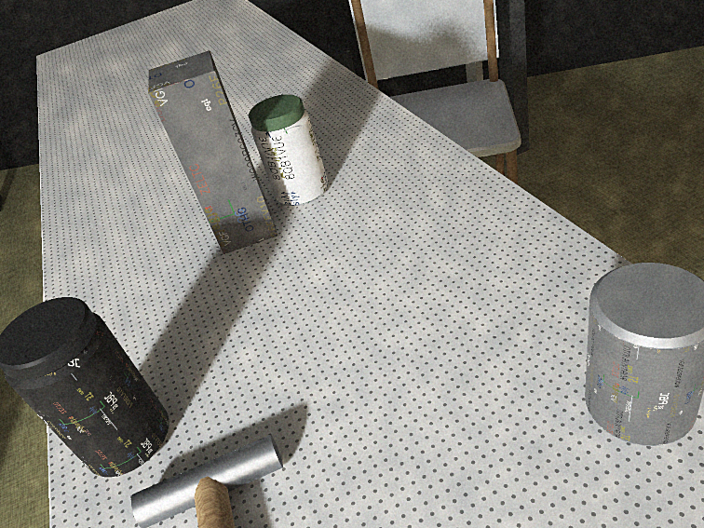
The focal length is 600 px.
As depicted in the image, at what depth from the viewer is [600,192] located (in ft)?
6.85

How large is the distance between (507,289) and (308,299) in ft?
0.64

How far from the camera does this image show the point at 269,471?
17.73 inches

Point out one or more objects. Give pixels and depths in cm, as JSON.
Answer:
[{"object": "jar", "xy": [288, 149], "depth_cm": 68.2}, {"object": "can", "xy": [649, 351], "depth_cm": 34.9}, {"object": "hammer", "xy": [208, 490], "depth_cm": 43.3}, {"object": "box", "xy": [211, 150], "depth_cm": 61.6}]

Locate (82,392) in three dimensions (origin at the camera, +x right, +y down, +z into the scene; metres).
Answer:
(-0.192, 0.092, 0.426)

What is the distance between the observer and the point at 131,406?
46.3cm

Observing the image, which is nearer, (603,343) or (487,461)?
(603,343)

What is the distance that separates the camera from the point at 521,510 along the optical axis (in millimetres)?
398

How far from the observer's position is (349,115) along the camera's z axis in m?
0.89

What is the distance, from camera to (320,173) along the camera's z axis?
28.60 inches

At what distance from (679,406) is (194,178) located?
485 mm

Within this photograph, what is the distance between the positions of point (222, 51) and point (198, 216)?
61.6 centimetres

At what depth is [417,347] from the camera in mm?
524

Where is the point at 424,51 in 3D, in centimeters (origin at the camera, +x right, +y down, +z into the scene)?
(22.4, -65.9, 184.9)

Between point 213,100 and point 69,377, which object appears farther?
point 213,100

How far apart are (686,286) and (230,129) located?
0.43 m

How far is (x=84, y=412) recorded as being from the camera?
434 mm

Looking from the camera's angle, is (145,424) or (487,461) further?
(145,424)
